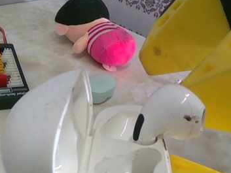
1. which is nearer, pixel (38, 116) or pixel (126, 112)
pixel (38, 116)
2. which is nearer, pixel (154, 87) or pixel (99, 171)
pixel (99, 171)
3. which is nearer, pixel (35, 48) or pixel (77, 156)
pixel (77, 156)
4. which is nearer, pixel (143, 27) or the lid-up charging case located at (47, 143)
the lid-up charging case located at (47, 143)
